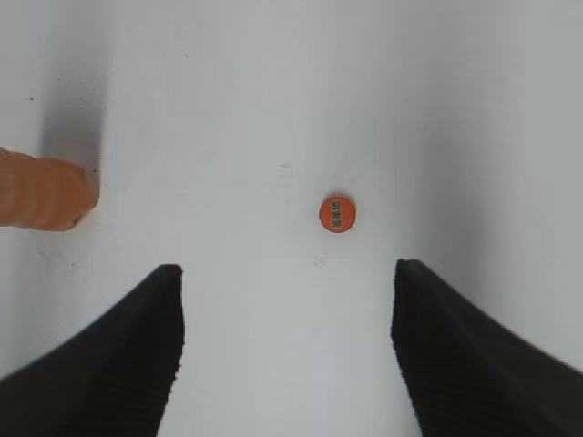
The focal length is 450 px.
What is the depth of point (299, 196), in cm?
36.4
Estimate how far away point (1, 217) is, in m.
0.312
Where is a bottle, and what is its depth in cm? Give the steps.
Location: (47, 193)
Edge pixels: (42, 230), (50, 158)
Span in pixels = sqrt((50 - 42)^2 + (230 - 158)^2) = 72 px
Actual span ≈ 5.7 cm
Distance from the camera = focal length * actual span / span in pixels = 450 * 5.7 / 72 = 35.6 cm
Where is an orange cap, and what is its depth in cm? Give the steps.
Location: (339, 209)
Edge pixels: (337, 195), (337, 232)
Span in pixels = 232 - 195 = 37 px
Actual span ≈ 2.9 cm
Distance from the camera = focal length * actual span / span in pixels = 450 * 2.9 / 37 = 35.3 cm
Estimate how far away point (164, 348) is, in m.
0.104
